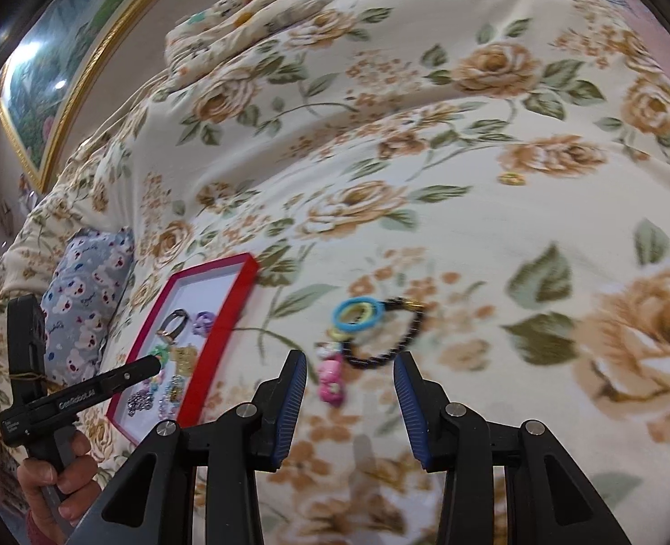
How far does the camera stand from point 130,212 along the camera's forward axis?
70.4cm

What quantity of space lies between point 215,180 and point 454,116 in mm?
535

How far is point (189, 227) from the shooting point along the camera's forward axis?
0.646 m

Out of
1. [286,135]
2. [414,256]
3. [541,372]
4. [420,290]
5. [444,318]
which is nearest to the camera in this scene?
[541,372]

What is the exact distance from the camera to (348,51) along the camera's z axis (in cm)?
43.4

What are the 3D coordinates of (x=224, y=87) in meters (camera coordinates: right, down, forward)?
(-0.260, -0.431, 0.500)

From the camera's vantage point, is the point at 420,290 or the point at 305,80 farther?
the point at 305,80

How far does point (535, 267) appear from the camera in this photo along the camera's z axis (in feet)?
0.572

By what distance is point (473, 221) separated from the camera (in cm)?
24.0

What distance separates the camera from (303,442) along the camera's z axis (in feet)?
0.545

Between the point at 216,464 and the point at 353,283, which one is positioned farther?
the point at 353,283

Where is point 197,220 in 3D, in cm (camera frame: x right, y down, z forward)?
(-35.2, -13.5, 63.9)

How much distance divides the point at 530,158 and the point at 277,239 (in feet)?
1.218

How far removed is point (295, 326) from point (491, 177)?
27.3 centimetres

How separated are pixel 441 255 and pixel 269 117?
497 mm

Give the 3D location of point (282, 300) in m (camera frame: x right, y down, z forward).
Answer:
(-0.059, 0.031, 0.306)

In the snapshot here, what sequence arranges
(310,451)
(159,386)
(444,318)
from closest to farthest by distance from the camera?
(310,451)
(444,318)
(159,386)

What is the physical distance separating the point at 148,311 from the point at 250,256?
14.69 inches

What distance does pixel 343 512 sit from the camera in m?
0.116

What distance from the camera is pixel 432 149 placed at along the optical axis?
1.217ft

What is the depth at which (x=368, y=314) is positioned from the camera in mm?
221

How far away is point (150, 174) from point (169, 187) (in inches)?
3.37

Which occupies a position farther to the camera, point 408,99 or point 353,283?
point 408,99
